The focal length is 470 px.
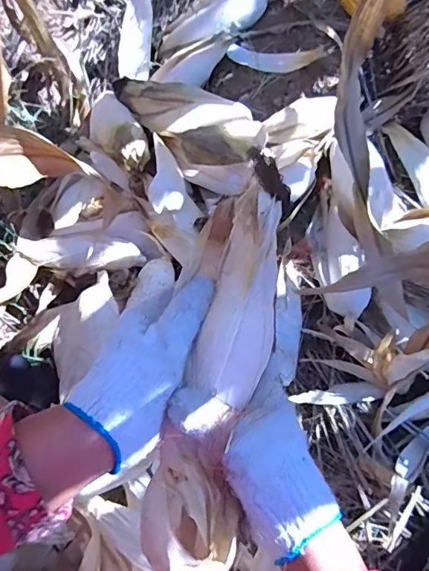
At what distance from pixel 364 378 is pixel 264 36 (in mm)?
597

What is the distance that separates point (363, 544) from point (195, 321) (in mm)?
545

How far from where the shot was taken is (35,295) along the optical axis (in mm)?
717

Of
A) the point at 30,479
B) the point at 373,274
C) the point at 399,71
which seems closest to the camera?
the point at 30,479

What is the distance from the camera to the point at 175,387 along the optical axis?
1.011 feet

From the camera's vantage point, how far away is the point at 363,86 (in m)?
0.761

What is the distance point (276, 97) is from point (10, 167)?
0.436 m

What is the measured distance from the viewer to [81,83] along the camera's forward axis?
2.588 ft

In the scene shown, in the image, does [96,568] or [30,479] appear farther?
[96,568]

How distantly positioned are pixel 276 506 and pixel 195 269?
16.3cm

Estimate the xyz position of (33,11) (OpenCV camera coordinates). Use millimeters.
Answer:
(-239, -361, 607)

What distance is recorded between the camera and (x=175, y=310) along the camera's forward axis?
1.053 feet

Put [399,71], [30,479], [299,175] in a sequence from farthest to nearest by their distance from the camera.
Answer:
1. [399,71]
2. [299,175]
3. [30,479]

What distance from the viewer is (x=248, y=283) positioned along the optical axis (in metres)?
0.306

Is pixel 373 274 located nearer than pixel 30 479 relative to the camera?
No

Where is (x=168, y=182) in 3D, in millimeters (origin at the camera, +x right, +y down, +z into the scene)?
(-63, -142, 638)

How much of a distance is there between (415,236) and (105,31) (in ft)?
2.207

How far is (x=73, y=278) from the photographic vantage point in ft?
2.236

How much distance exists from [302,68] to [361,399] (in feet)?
1.770

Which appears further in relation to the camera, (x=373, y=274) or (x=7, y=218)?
(x=7, y=218)

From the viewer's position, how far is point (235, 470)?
0.302m

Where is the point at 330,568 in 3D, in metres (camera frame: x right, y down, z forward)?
(0.069, 0.167, 0.281)

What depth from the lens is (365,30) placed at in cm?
43.7
